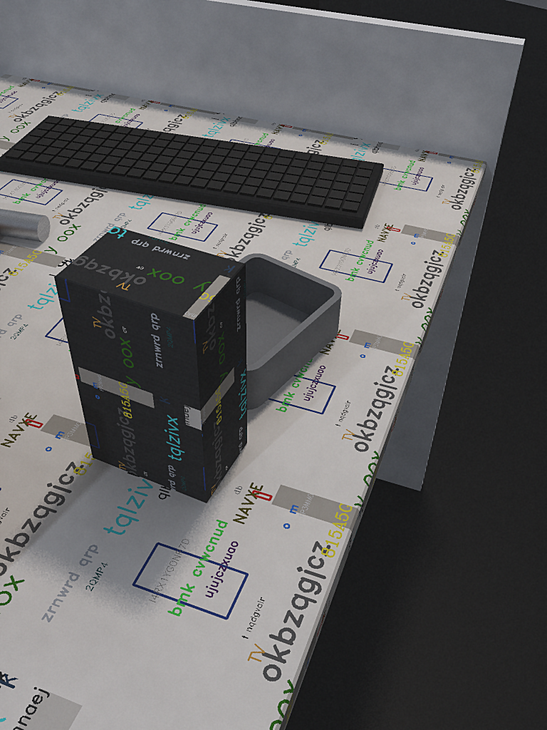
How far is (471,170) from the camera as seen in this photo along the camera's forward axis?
0.918 meters

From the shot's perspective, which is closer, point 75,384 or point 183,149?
point 75,384

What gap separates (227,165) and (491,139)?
318mm

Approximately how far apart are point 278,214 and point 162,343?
40.9cm

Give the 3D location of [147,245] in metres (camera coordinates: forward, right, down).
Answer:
(0.487, -0.080, -0.076)

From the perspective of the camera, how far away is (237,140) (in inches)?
37.97

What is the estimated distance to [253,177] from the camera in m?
0.863

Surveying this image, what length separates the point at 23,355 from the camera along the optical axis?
65.6 centimetres

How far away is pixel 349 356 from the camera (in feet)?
2.175

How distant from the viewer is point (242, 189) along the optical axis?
2.752 ft

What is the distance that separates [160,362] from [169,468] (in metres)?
0.100

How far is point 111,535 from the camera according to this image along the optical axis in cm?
52.2

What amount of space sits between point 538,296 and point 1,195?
131.0 centimetres

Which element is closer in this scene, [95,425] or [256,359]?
[95,425]

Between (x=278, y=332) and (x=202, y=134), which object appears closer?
(x=278, y=332)

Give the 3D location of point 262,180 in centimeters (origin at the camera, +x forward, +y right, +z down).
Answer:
(85.7, -1.2, -20.6)

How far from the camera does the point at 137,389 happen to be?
0.494m
